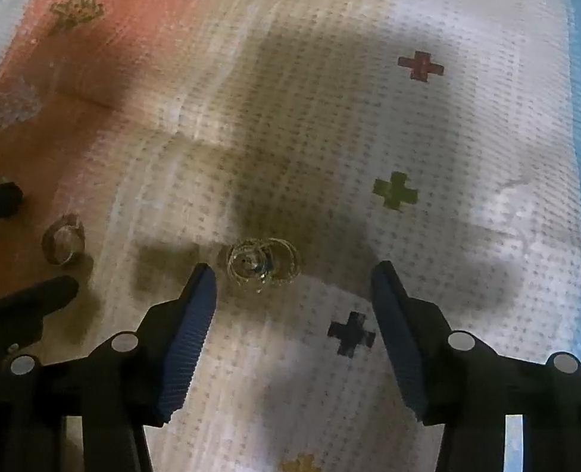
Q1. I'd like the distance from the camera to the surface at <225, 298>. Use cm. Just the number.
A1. 12.7

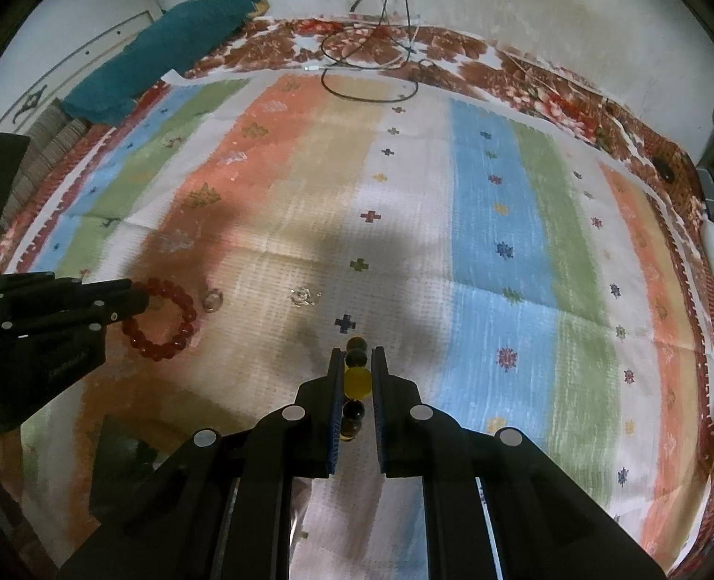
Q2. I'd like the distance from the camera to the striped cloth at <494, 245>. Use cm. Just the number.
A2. 26.9

